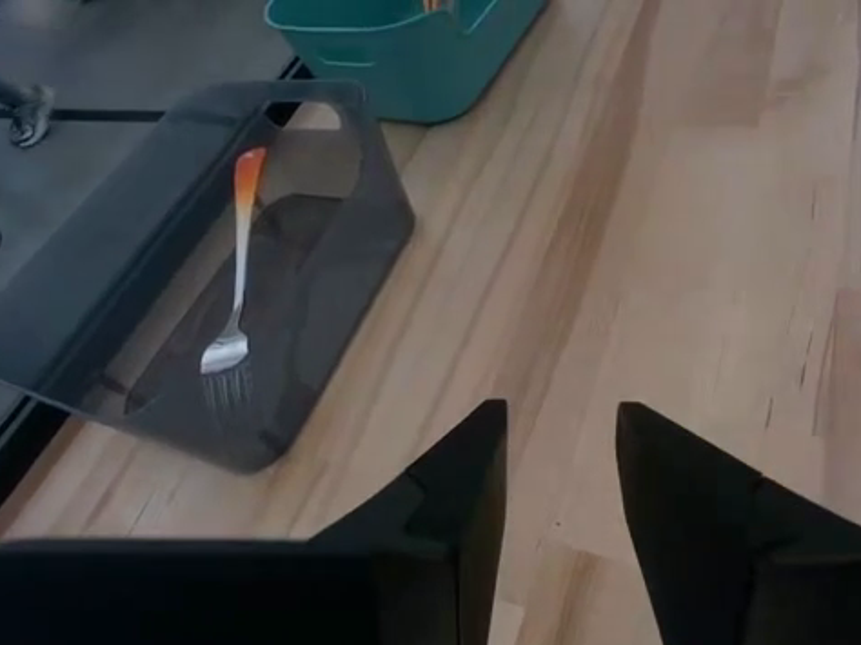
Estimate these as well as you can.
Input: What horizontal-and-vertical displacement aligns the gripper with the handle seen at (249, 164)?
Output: left: 17.5 cm, up: 3.0 cm
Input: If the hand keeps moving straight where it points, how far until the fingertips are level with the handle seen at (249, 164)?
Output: roughly 27.4 cm
